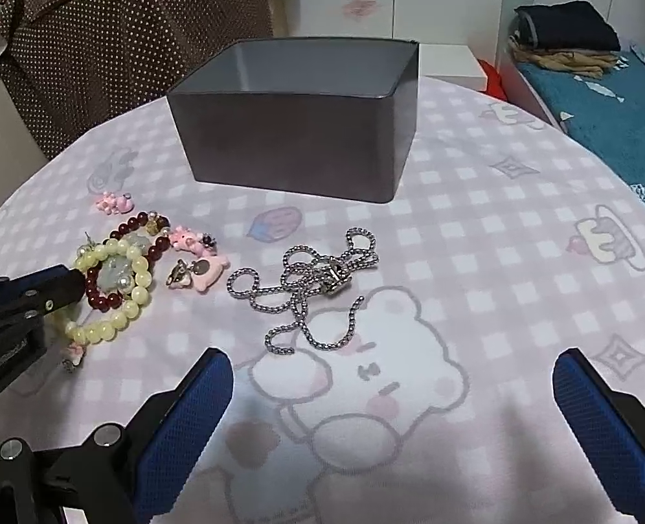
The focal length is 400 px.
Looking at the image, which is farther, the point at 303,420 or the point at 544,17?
the point at 544,17

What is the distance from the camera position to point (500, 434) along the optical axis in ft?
0.442

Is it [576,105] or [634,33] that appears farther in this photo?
[634,33]

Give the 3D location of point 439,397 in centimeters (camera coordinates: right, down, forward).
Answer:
(4.6, 5.5, 15.0)

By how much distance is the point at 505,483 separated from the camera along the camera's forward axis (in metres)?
0.122

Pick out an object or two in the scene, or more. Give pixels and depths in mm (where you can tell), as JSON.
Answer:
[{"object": "silver ball chain", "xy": [315, 285]}, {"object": "round pink checked table", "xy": [522, 234], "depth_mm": 200}, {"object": "open grey box", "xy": [296, 143], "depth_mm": 216}]

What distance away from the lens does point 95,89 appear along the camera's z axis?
656mm

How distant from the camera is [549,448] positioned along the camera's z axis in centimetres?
12.6

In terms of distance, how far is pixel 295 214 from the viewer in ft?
0.764

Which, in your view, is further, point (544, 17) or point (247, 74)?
point (544, 17)

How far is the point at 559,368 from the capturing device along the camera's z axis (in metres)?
0.095

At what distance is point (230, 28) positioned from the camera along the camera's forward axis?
2.477ft

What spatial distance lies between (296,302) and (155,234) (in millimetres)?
111

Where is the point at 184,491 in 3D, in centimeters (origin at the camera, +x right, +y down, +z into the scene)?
(-6.0, 9.3, 13.8)

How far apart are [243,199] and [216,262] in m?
0.055

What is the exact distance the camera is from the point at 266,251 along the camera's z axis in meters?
0.217

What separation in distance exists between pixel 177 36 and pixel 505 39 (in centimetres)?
107.0

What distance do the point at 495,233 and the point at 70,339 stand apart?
0.244 meters
